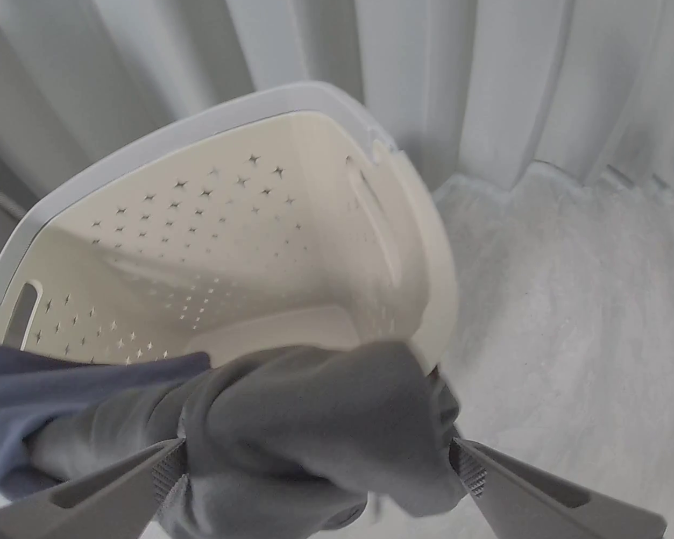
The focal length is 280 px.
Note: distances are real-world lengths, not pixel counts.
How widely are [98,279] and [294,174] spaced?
28.9 centimetres

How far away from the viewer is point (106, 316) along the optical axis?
0.994ft

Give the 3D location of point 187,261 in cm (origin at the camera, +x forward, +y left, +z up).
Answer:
(33.6, 19.4, 1.3)

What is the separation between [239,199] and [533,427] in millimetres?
498

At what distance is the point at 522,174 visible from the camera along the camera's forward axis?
560 mm

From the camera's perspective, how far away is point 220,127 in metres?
0.223

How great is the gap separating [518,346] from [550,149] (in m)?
0.505

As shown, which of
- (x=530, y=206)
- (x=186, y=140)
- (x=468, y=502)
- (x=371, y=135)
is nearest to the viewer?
(x=371, y=135)

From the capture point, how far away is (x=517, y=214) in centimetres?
56.5

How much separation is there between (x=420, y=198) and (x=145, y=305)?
41.9 centimetres

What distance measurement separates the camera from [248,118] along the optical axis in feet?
0.725

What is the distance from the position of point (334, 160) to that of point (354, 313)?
25.3 cm

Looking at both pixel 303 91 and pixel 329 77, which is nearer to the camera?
pixel 303 91

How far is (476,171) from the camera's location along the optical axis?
599 mm

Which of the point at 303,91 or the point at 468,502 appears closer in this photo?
the point at 303,91

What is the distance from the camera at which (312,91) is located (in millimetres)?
197

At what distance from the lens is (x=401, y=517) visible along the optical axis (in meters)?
0.285

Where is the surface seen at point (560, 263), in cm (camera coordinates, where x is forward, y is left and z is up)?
(48.1, -44.5, 2.3)

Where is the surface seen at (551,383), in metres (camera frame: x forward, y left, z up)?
(0.359, -0.341, -0.168)

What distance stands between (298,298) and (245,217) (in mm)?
181

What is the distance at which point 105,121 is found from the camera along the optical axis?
37.7 centimetres

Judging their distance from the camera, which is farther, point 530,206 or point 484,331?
point 530,206

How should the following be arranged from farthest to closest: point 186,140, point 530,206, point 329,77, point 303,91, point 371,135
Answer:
point 530,206
point 329,77
point 186,140
point 303,91
point 371,135
